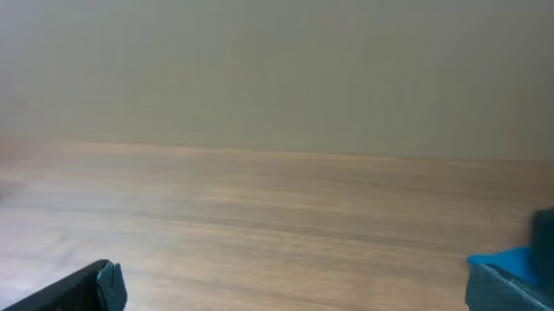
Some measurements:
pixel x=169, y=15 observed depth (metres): 0.608
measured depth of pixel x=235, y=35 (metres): 0.591
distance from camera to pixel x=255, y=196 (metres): 0.529
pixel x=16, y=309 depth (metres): 0.069
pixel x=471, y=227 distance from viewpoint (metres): 0.422
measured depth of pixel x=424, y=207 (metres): 0.467
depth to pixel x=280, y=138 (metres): 0.653
